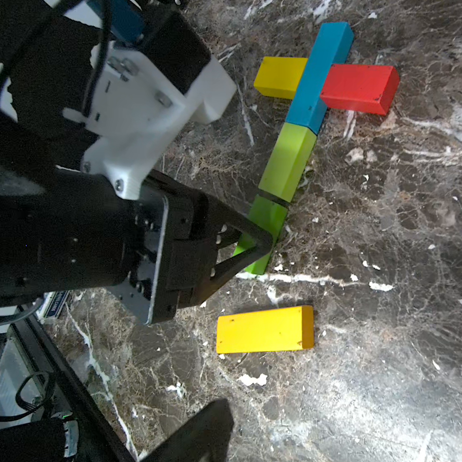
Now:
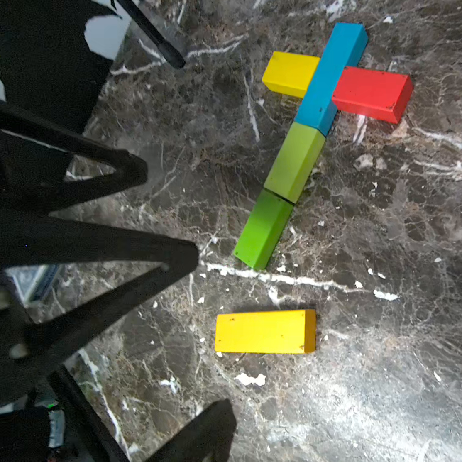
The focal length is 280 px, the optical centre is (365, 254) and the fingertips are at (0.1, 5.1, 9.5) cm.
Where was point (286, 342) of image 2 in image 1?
[284, 339]
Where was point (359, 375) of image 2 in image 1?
[358, 369]
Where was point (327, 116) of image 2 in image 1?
[316, 114]
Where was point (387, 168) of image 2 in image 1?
[378, 160]
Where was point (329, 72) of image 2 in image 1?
[317, 71]
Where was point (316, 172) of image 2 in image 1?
[309, 170]
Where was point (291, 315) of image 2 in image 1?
[288, 312]
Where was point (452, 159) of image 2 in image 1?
[441, 145]
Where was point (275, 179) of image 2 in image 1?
[268, 180]
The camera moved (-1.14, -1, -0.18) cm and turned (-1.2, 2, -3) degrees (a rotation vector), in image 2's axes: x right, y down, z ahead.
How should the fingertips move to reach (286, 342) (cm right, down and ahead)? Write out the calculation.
In image 1: (284, 339)
Lens distortion: small
Corrected for the turn = (284, 339) rotated by (1.2, -2, 3) degrees = (270, 329)
Parallax in x = 270 - 286 = -16 px
Pixels from centre = 270 - 365 = -95 px
Depth = (focal length * move right - pixels from centre * move ahead) / parallax = (280 * (-1.14) - (-95) * (-0.18)) / (-16) = (-319.2 - 17.1) / (-16) = -336.3 / (-16) = 21.0 cm
Right of the camera ≈ -6.0 cm
Down from the camera ≈ 6.2 cm
From the fingertips = (right, down, depth) - fingertips = (-6.0, 6.2, 21.0) - (0.1, 5.1, 9.5) = (-6.1, 1.1, 11.5) cm
Between the fingers? no
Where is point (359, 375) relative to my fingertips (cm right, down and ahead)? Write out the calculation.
In image 1: (358, 369)
Lens distortion: small
Corrected for the turn = (358, 369) rotated by (1.2, -2, 3) degrees = (342, 362)
Parallax in x = 342 - 359 = -17 px
Pixels from centre = 342 - 365 = -23 px
Depth = (focal length * move right - pixels from centre * move ahead) / parallax = (280 * (-1.14) - (-23) * (-0.18)) / (-17) = (-319.2 - 4.14) / (-17) = -323.34 / (-17) = 19.0 cm
Right of the camera ≈ -0.4 cm
Down from the camera ≈ 7.7 cm
From the fingertips = (right, down, depth) - fingertips = (-0.4, 7.7, 19.0) - (0.1, 5.1, 9.5) = (-0.5, 2.6, 9.5) cm
Between the fingers? no
